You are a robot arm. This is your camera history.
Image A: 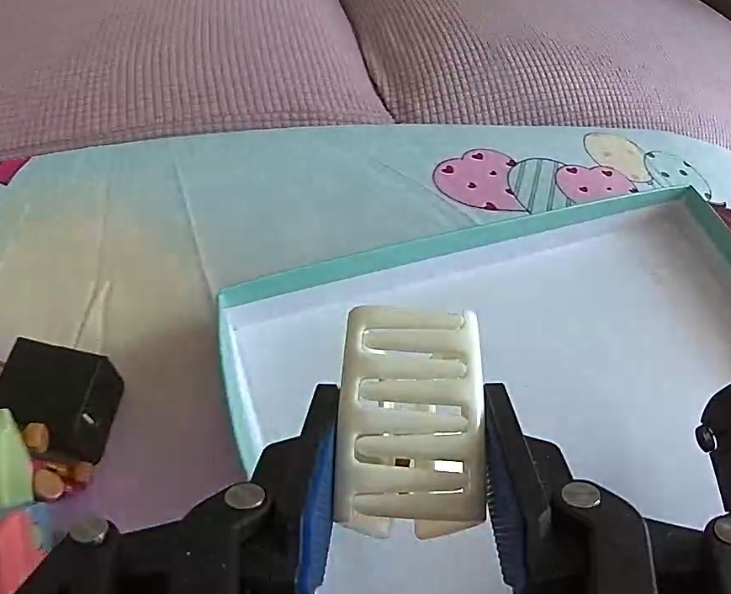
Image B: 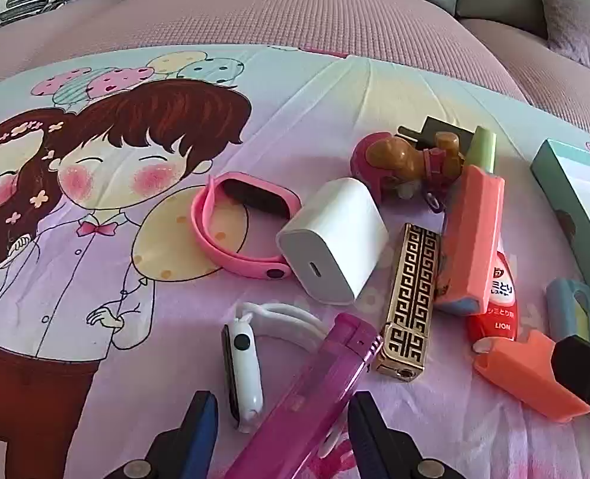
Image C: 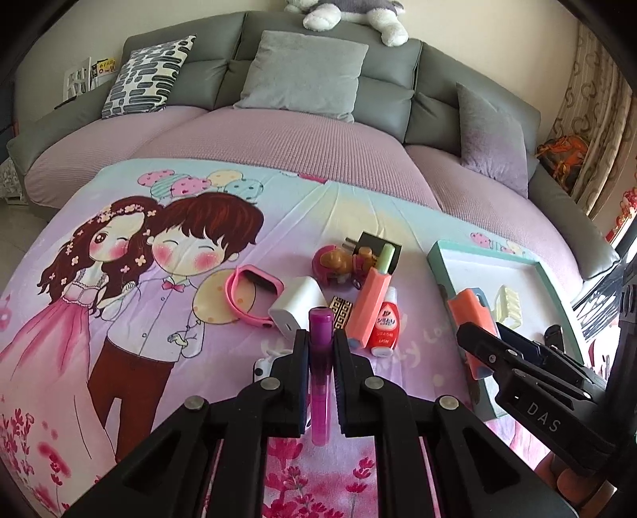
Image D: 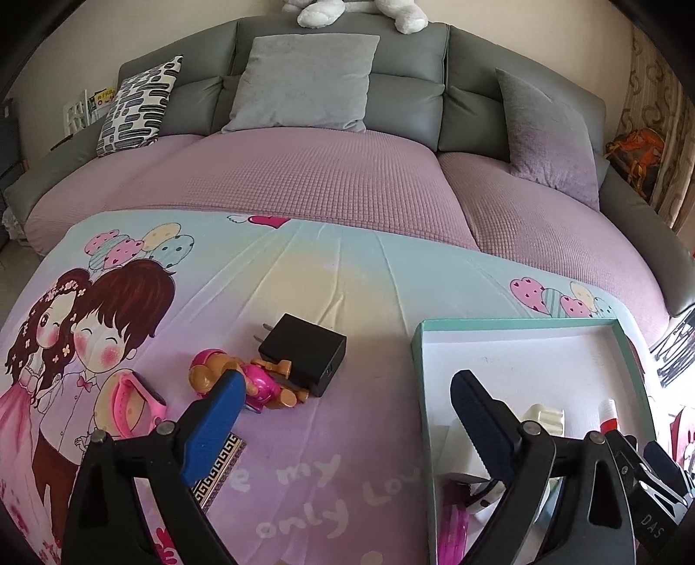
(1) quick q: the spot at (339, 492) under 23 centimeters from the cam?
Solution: Yes.
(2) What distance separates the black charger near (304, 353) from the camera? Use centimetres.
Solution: 17.3
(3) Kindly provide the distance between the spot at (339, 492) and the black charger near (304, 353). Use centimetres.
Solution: 9.7
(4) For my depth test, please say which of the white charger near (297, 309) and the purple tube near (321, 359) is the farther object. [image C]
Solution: white charger
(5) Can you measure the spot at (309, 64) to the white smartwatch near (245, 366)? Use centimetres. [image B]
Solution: 28.7
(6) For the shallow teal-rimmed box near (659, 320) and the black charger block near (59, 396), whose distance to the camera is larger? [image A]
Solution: shallow teal-rimmed box
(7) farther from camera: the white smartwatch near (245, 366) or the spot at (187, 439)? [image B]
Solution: white smartwatch near (245, 366)
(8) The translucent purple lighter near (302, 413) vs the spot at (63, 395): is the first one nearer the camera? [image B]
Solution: Yes.
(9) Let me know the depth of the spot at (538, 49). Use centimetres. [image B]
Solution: 56.2
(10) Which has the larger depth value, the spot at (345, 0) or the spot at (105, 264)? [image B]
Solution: spot at (345, 0)
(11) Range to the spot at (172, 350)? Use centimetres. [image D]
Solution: 18.6
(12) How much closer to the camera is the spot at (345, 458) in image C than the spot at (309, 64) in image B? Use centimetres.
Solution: 16.3
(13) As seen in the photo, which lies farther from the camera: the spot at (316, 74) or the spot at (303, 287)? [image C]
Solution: spot at (316, 74)
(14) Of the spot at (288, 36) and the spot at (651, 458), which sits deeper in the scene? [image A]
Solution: spot at (288, 36)
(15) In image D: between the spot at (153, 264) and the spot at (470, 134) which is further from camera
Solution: spot at (470, 134)
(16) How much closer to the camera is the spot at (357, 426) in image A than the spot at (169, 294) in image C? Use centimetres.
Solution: 10.6
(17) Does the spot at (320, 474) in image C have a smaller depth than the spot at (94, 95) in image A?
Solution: Yes.
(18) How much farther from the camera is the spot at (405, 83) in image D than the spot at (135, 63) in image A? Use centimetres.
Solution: 24.9
